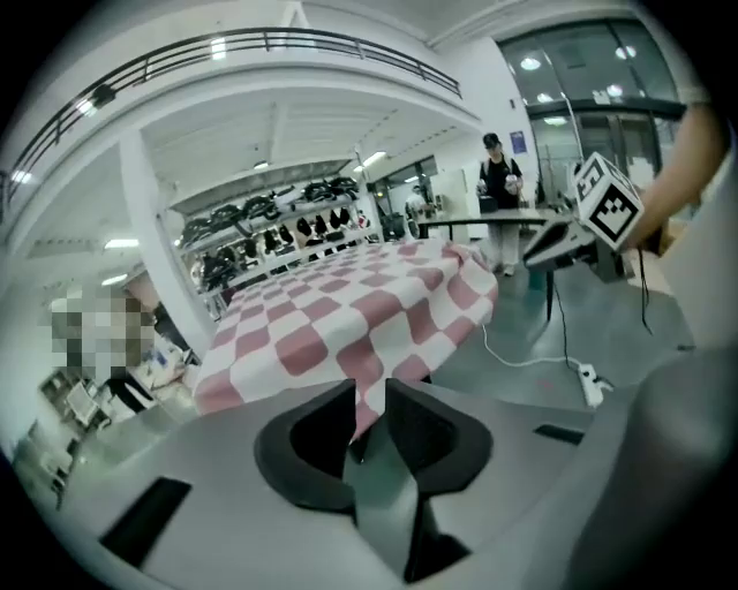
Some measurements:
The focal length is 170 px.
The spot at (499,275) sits 1.813 m from the camera.
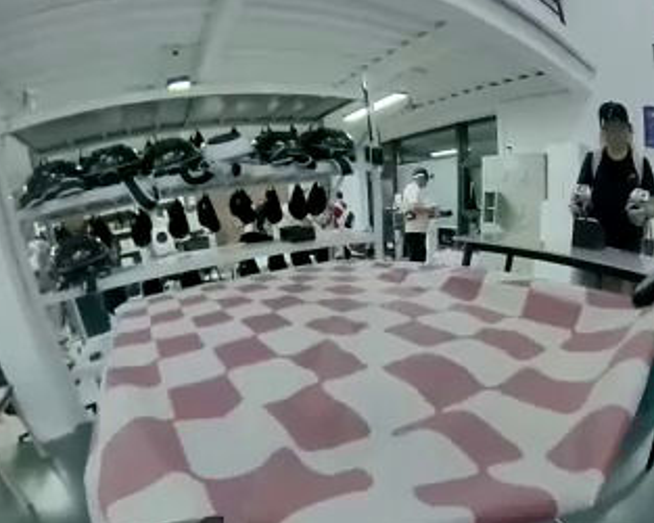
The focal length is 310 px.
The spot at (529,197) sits 3.839 m from the camera.
